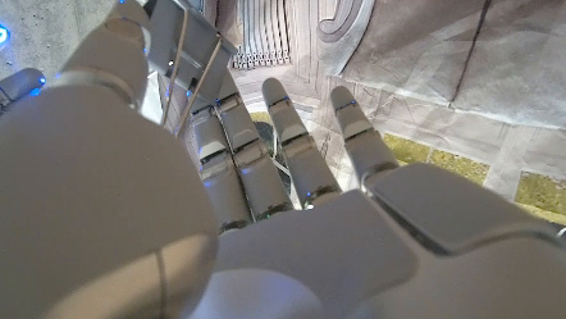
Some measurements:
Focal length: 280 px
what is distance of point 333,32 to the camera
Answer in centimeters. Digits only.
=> 54.5
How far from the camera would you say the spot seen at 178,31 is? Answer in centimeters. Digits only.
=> 12.7
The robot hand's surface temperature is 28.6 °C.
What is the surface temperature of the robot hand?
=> The robot hand's surface temperature is 28.6 °C.
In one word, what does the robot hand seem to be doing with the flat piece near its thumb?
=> Gripping
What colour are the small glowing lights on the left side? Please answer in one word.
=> Blue
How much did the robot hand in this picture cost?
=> I can't tell the hand's price from a photo.
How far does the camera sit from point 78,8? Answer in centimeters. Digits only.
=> 59.4
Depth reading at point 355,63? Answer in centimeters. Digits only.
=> 53.7
